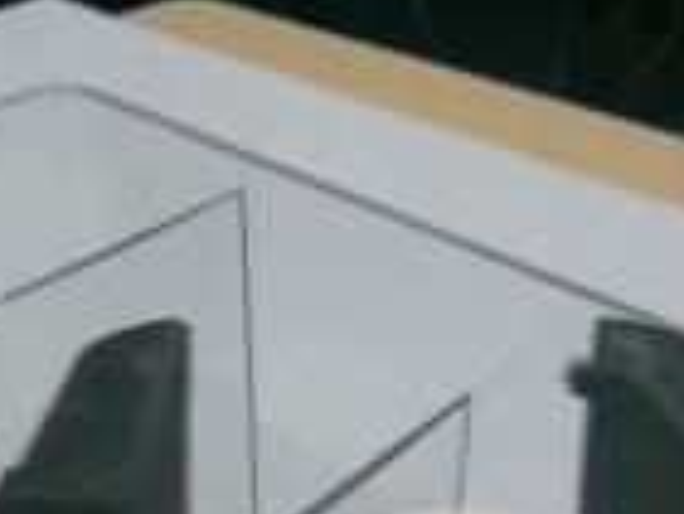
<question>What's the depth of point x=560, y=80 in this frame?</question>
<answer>165.0 centimeters.</answer>
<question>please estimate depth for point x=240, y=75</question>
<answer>47.0 centimeters.</answer>
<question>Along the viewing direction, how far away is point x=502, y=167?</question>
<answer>38.7 centimeters.</answer>
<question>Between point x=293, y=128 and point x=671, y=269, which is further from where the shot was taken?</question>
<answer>Point x=293, y=128.</answer>
